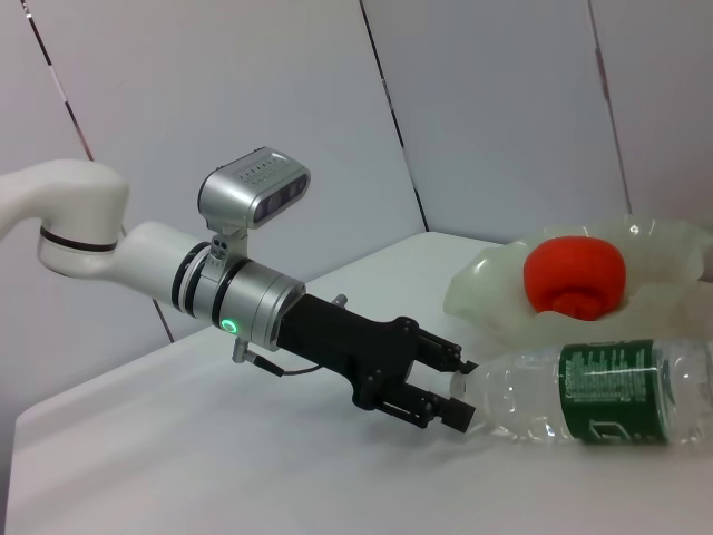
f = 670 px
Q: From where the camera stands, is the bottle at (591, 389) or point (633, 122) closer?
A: The bottle at (591, 389), it seems.
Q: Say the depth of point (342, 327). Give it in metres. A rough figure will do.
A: Roughly 0.47 m.
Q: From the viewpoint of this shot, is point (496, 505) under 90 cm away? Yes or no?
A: Yes.
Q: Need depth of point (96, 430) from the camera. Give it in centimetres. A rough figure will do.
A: That's 70 cm.
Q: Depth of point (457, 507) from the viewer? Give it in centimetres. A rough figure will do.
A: It's about 42 cm away.
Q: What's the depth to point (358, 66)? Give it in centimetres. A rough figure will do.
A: Looks like 95 cm.
